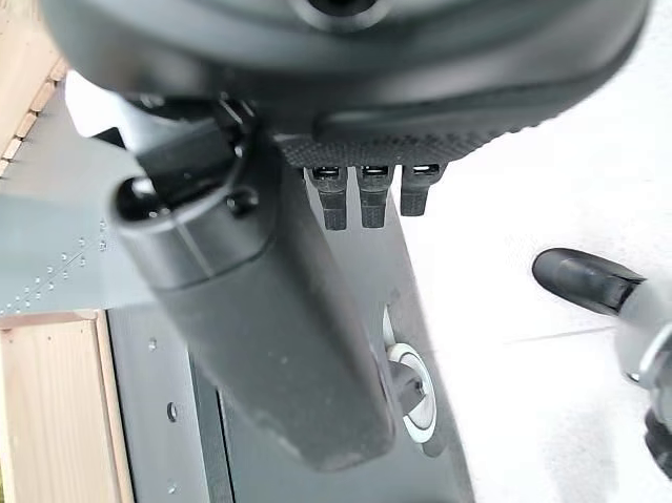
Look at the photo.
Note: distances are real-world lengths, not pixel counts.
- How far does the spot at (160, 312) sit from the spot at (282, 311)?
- roughly 186 mm
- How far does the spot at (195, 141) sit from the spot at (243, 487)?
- roughly 258 mm
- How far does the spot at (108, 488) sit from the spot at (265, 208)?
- roughly 300 mm
